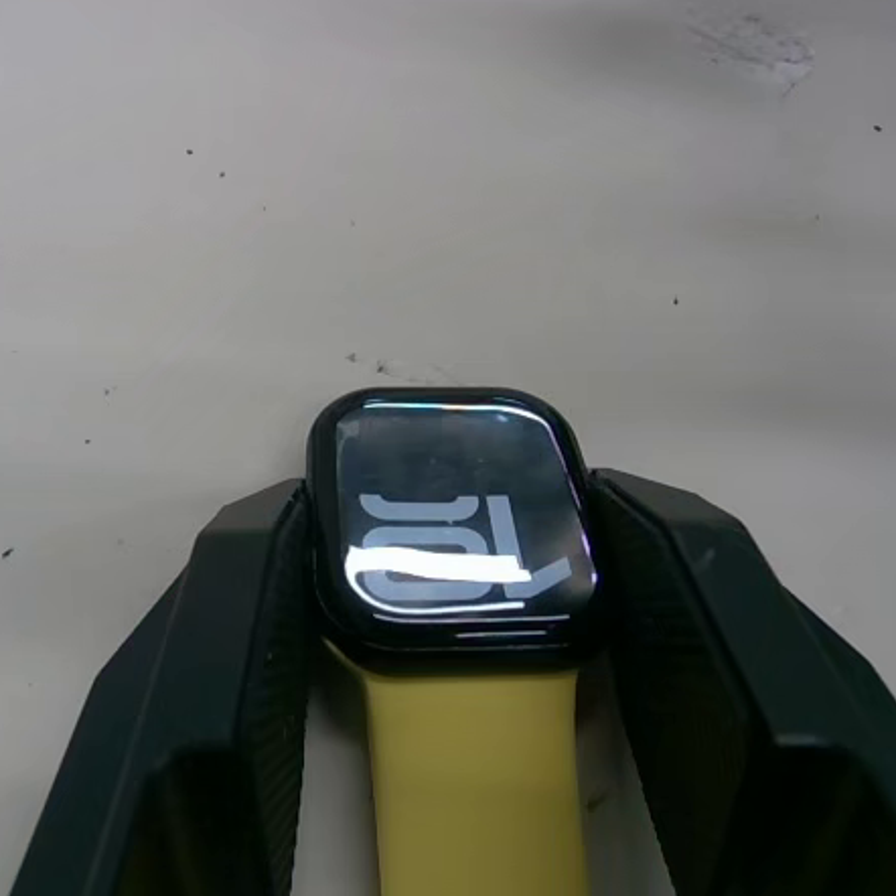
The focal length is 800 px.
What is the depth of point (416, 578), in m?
0.09
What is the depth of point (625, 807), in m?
0.09
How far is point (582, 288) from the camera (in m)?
0.13
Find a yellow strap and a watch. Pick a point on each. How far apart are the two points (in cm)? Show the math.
Yellow strap: at (471, 753), depth ≈ 7.9 cm
Watch: at (459, 580), depth ≈ 8.5 cm
Offset across the image ≈ 1.6 cm
Depth offset = 8.5 − 7.9 = 0.6 cm
Distance = √(offset across the image² + depth offset²) = √(1.6² + 0.6²) = 1.7 cm
